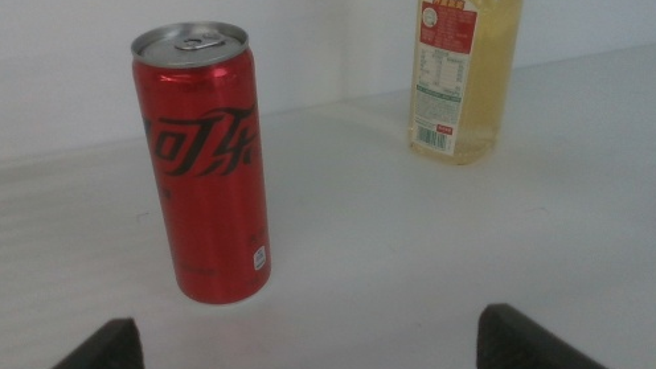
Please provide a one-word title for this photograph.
Beverages
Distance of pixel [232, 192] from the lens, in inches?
11.5 inches
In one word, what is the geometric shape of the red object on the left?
Cylindrical
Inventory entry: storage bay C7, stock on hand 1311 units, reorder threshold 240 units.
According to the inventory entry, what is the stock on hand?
1311 units
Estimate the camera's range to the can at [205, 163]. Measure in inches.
10.8 inches
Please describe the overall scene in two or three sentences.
A red drink can with black lettering and a silver top stands on a pale surface, with a plain white wall behind it. Further back on the right is a transparent container of yellow liquid with a red and white label, its top cut off by the edge of the frame. Two dark gripper fingertips are visible along the bottom edge.
